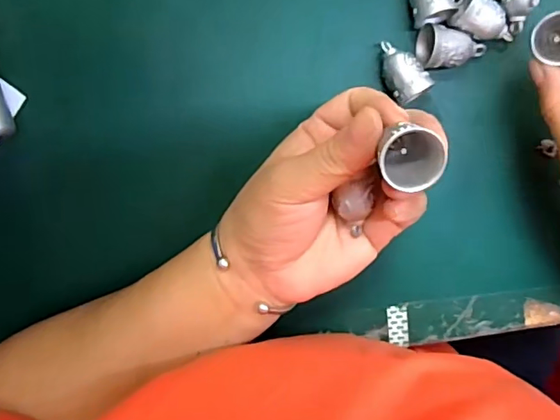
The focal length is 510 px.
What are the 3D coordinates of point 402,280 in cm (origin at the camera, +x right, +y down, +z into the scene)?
(7.8, 4.4, 32.5)

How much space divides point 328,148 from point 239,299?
9.2 centimetres

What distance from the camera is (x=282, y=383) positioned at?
233 millimetres

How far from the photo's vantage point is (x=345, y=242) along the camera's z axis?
0.253 meters

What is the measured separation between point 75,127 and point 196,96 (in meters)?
0.077

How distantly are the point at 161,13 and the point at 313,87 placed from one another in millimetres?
101

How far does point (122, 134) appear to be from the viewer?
12.52 inches

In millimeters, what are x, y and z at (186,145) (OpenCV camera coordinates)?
(-58, -40, 315)

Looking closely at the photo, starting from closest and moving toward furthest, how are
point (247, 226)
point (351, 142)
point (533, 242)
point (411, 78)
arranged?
point (351, 142), point (247, 226), point (411, 78), point (533, 242)

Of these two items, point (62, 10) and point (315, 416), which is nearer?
point (315, 416)

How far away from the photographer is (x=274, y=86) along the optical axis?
310 mm

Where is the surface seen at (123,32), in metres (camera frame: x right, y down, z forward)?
(-0.094, -0.107, 0.308)

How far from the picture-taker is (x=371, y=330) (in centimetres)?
32.8

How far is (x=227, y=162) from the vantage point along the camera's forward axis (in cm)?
31.4

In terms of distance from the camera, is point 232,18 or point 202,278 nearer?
point 202,278

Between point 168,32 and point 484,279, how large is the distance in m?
0.249

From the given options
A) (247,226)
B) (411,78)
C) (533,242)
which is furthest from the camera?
(533,242)

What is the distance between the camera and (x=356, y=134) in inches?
8.11

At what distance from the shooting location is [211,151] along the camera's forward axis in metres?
0.314

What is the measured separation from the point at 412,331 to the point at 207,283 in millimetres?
147

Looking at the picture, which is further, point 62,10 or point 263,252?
point 62,10

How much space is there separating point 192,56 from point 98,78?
0.059 metres

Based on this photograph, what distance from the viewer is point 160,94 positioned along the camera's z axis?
0.313 metres
